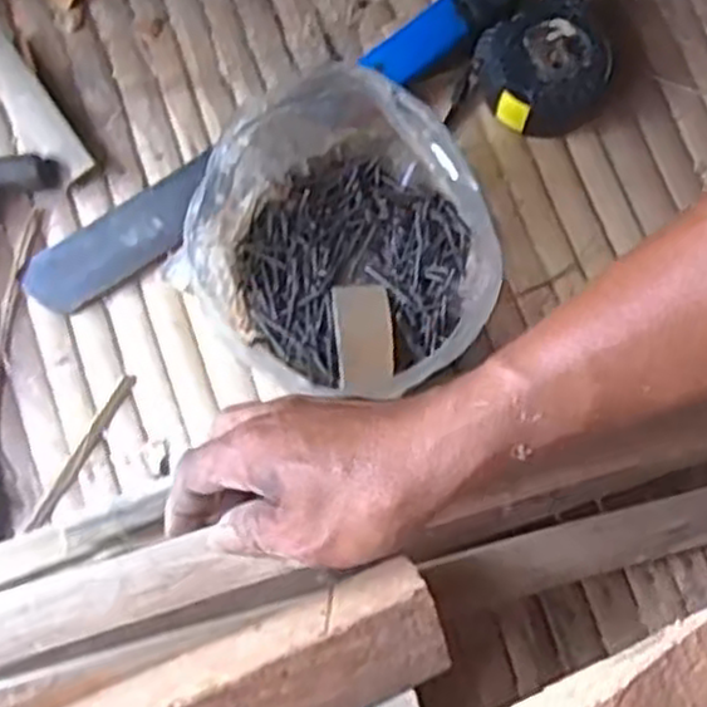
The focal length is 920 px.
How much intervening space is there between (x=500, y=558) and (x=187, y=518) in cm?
16.6

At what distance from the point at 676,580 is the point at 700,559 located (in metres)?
0.019

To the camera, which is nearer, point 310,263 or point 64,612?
point 64,612

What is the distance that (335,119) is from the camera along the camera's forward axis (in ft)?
1.723

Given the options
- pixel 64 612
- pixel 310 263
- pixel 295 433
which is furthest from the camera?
pixel 310 263

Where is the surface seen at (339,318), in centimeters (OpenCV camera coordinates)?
(-0.8, -2.1, 53.6)

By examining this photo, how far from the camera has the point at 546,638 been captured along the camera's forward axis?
0.524 metres

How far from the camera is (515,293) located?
0.569 meters

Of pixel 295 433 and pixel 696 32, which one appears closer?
pixel 295 433

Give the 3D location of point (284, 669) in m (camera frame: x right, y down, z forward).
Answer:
(-0.031, 0.144, 0.427)

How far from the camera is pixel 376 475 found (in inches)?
13.65

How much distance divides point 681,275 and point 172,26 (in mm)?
432

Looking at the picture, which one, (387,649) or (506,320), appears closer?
(387,649)

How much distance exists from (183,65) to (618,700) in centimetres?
46.3

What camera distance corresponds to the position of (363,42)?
60.5cm

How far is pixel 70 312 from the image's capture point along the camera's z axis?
0.575 metres

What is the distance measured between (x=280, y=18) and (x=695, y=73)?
0.277 m

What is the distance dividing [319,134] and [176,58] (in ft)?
0.462

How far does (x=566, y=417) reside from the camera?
0.325 meters

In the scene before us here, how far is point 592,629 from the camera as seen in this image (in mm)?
525

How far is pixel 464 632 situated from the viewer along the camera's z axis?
52.8 cm

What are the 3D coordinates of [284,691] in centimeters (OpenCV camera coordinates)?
(-3.1, 15.4, 42.9)

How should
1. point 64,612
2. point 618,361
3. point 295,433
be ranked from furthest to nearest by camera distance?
point 64,612 → point 295,433 → point 618,361
